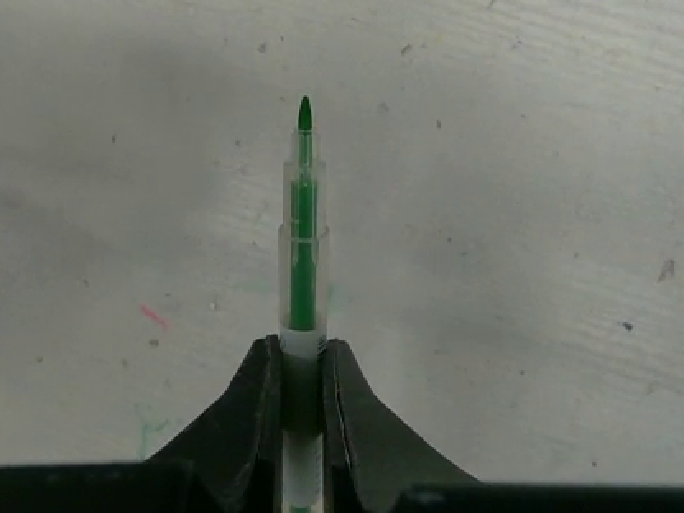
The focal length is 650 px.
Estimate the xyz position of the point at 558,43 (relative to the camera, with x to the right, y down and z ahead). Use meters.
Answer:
(0.061, -0.060, 0.183)

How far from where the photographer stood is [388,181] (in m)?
0.202

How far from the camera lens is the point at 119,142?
0.214 meters

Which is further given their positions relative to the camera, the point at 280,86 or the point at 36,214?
the point at 36,214

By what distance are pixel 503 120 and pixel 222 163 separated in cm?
8.9

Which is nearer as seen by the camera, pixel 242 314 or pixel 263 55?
pixel 263 55

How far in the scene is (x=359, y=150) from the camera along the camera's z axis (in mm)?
201

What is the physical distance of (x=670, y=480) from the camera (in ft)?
0.697

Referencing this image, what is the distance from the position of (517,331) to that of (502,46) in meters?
0.087

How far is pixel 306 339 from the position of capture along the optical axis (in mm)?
132

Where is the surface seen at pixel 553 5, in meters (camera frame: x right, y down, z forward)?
(0.059, -0.070, 0.181)

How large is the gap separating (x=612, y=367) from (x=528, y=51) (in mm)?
100

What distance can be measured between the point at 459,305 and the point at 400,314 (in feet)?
0.063

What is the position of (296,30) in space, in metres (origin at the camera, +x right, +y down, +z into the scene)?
(-0.014, -0.069, 0.194)

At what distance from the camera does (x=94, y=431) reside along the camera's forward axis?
24.8 centimetres

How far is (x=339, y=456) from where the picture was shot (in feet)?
0.273

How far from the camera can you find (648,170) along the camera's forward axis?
0.618 feet

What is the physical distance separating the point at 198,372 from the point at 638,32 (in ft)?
0.581

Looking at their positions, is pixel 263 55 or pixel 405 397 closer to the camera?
pixel 263 55

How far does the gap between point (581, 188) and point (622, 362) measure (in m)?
0.057

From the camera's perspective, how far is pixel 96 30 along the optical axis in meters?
0.205
